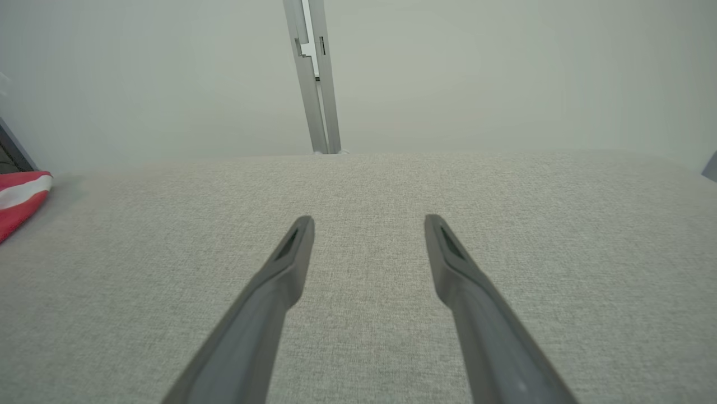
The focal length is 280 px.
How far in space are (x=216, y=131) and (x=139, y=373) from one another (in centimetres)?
67.6

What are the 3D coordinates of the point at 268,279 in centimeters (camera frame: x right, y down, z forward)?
(-2.5, 2.2, 7.9)

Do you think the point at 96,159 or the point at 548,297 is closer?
the point at 548,297

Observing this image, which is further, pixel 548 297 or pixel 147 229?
pixel 147 229

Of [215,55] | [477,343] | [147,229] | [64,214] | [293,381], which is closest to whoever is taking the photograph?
[477,343]

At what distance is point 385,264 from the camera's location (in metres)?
0.212

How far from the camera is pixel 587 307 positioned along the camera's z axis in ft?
0.566

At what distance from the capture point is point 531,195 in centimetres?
27.4

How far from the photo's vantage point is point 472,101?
2.012ft

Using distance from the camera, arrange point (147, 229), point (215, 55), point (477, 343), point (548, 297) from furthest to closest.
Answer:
point (215, 55) → point (147, 229) → point (548, 297) → point (477, 343)

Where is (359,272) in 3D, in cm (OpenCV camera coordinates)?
(0.1, 5.3, 20.7)

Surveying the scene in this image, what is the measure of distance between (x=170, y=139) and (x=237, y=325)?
34.14 inches

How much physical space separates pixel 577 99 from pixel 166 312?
781mm

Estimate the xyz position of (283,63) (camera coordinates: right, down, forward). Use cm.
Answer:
(-16.6, -30.7, 61.4)

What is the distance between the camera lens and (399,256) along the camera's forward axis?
0.217 meters

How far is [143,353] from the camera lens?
17.0cm

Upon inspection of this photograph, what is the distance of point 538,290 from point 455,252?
0.139m

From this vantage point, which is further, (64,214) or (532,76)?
(532,76)

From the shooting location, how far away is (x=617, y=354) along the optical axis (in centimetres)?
14.9

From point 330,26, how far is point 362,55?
0.282ft

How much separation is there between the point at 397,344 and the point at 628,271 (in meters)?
0.176

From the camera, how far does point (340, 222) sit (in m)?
0.256

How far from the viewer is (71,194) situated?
362 millimetres
